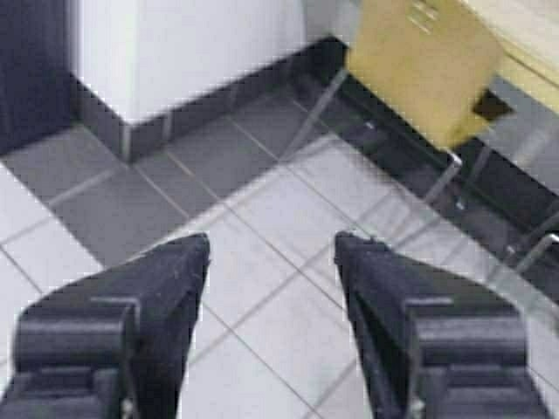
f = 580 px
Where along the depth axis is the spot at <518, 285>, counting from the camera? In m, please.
It's about 1.830 meters away.
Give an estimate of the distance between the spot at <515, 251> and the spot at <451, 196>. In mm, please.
Straight line: 282 millimeters.
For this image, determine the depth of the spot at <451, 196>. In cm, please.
That's 201.9 centimeters.
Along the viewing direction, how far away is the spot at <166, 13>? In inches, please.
Roughly 54.0 inches.
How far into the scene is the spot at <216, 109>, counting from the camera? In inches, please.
Around 74.1 inches.
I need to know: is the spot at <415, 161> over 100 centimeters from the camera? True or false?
True.
